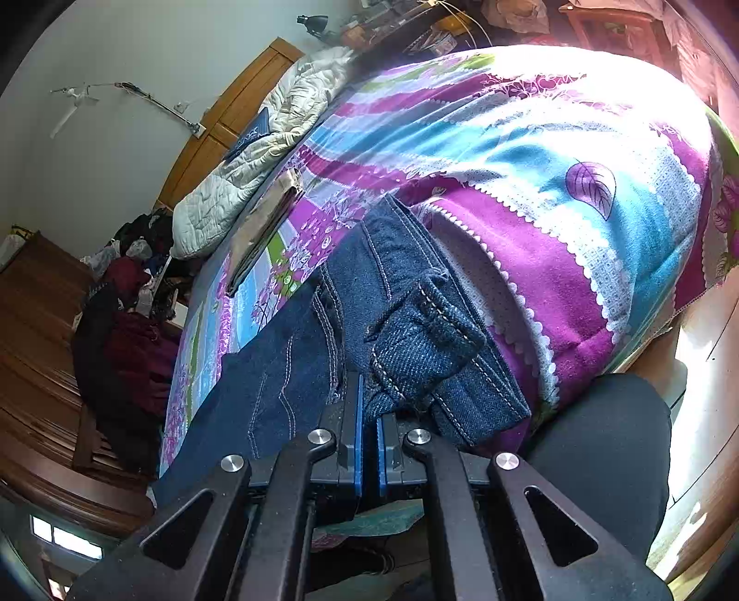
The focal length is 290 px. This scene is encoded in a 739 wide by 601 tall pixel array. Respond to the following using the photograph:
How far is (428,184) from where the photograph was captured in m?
0.273

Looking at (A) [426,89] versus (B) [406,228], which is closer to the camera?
(B) [406,228]

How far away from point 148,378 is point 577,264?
167.0 centimetres

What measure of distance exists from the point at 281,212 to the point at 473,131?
0.495 m

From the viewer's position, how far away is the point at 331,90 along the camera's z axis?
1.082 metres

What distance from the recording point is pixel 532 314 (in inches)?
5.54

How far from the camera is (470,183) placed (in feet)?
0.769

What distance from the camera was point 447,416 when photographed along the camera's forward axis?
0.454 feet

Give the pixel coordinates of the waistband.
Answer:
(425, 342)

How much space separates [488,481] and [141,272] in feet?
6.892

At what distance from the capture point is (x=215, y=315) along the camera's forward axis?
0.751 metres

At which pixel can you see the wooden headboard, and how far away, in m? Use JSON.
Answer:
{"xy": [231, 111], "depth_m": 1.391}

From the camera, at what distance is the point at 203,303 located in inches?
40.56

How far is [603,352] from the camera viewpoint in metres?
0.124

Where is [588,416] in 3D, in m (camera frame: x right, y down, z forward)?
(0.133, 0.063, 0.126)

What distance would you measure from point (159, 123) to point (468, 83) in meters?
2.109

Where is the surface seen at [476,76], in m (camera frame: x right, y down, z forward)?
(0.164, -0.353, 0.298)

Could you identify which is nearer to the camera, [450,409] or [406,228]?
[450,409]

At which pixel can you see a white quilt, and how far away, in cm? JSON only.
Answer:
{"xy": [259, 166], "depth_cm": 119.8}

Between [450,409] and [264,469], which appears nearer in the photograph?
[264,469]
